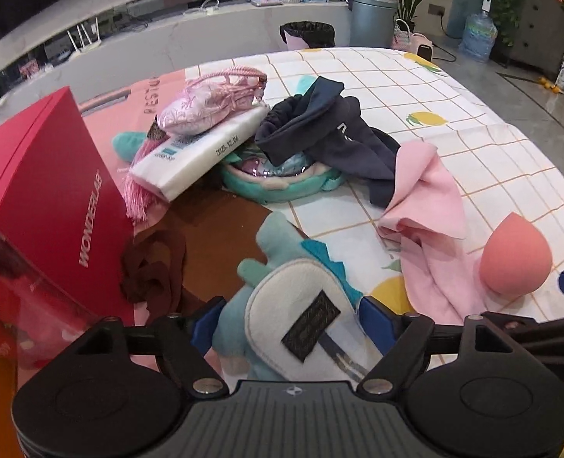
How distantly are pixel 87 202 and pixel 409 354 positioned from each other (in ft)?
0.540

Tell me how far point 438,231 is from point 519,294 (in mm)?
75

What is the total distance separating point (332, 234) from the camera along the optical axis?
0.628 feet

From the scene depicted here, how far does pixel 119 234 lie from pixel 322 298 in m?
0.139

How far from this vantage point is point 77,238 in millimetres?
117

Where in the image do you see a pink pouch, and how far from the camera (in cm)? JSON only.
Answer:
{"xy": [207, 102], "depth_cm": 18.3}

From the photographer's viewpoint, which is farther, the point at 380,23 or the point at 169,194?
the point at 380,23

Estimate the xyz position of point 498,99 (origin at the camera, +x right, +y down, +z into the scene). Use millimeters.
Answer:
(1274, -784, 1232)

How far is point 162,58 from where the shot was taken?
4.073 ft

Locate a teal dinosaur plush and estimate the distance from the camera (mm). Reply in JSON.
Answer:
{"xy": [292, 307], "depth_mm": 115}

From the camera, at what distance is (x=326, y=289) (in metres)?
0.124

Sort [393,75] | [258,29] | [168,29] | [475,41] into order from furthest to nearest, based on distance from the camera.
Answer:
[475,41] → [258,29] → [168,29] → [393,75]

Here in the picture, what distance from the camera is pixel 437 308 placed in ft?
0.504

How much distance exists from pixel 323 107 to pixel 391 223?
0.085 m

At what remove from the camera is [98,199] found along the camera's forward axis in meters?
0.150

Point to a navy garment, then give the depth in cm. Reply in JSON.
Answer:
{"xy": [331, 137], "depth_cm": 19.0}

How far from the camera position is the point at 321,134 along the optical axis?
18.2cm

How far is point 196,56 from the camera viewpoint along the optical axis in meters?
1.297

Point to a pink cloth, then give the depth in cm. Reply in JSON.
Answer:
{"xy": [424, 222], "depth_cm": 16.6}

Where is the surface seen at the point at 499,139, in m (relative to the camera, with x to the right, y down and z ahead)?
(0.252, -0.107, 0.256)

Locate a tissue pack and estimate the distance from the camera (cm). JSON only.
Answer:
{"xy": [199, 152], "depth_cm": 17.8}

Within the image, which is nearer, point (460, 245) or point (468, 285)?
point (468, 285)

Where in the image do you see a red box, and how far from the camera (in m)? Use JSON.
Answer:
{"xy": [48, 191], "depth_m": 0.096}
